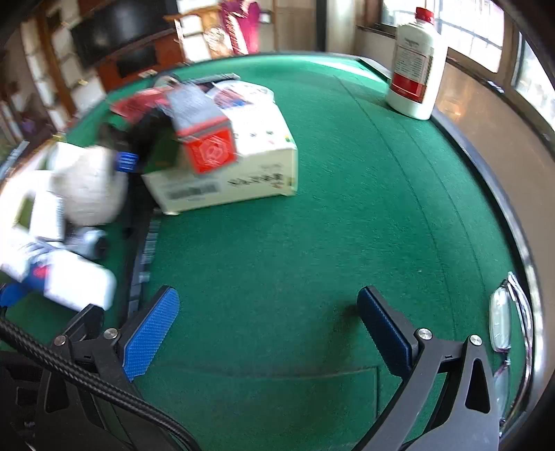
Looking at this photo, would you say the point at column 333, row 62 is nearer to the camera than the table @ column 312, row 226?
no
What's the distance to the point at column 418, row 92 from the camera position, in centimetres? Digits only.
19.5
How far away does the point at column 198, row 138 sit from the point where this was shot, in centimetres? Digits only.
9.8
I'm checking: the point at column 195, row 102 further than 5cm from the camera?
yes
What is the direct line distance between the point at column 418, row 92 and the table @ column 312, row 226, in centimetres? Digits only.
26.6
